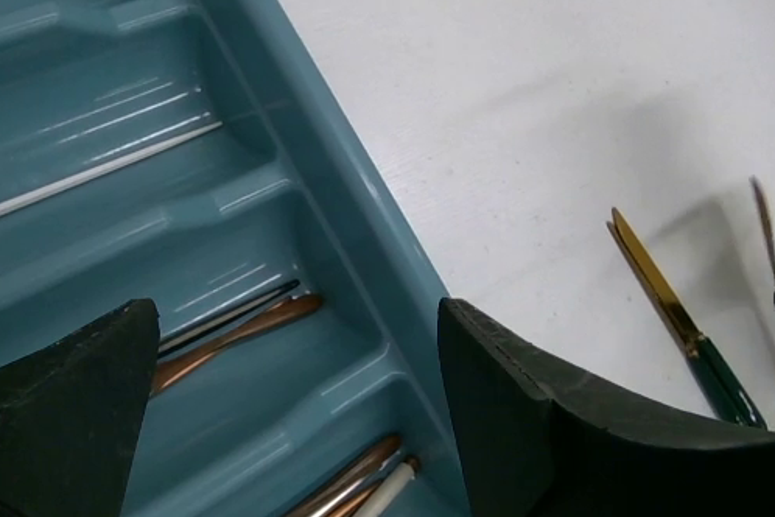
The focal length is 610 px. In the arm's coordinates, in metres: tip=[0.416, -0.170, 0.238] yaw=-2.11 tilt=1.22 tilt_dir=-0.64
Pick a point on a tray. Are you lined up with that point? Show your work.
Tray: pixel (35, 25)
Where the gripper would land if lowered straight down: (209, 387)
Error right in the image ≈ -0.103 m
Error up in the image ≈ 0.168 m
Image right, in the arm's axes = (cos(yaw), sin(yaw)) = (cos(-2.11), sin(-2.11)) = (-0.513, -0.858)
Image up, in the arm's axes = (-sin(yaw), cos(yaw)) = (0.858, -0.513)
Move = error right × image right + error up × image up = -0.103 × (-0.513, -0.858) + 0.168 × (0.858, -0.513) = (0.197, 0.002) m
Target = tip + move = (0.416, -0.170) + (0.197, 0.002) = (0.613, -0.168) m
Distance to move = √(0.197² + 0.002²) = 0.197 m
Lined up (within 0.02 m)? 0.197 ≥ 0.02, so no
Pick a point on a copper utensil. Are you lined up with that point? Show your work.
Copper utensil: pixel (290, 310)
Where the gripper would land if lowered straight down: (209, 387)
Error right in the image ≈ 0.046 m
Error up in the image ≈ 0.045 m
Image right, in the arm's axes = (cos(yaw), sin(yaw)) = (cos(-2.11), sin(-2.11)) = (-0.513, -0.858)
Image up, in the arm's axes = (-sin(yaw), cos(yaw)) = (0.858, -0.513)
Move = error right × image right + error up × image up = 0.046 × (-0.513, -0.858) + 0.045 × (0.858, -0.513) = (0.015, -0.063) m
Target = tip + move = (0.416, -0.170) + (0.015, -0.063) = (0.431, -0.233) m
Distance to move = √(0.015² + (-0.063)²) = 0.065 m
Lined up (within 0.02 m)? 0.065 ≥ 0.02, so no
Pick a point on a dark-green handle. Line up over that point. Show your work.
Dark-green handle: pixel (722, 388)
Where the gripper would land if lowered straight down: (209, 387)
Error right in the image ≈ 0.375 m
Error up in the image ≈ 0.006 m
Image right, in the arm's axes = (cos(yaw), sin(yaw)) = (cos(-2.11), sin(-2.11)) = (-0.513, -0.858)
Image up, in the arm's axes = (-sin(yaw), cos(yaw)) = (0.858, -0.513)
Move = error right × image right + error up × image up = 0.375 × (-0.513, -0.858) + 0.006 × (0.858, -0.513) = (-0.187, -0.325) m
Target = tip + move = (0.416, -0.170) + (-0.187, -0.325) = (0.229, -0.495) m
Distance to move = √((-0.187)² + (-0.325)²) = 0.375 m
Lined up before moving (within 0.02 m)? 0.375 ≥ 0.02, so no
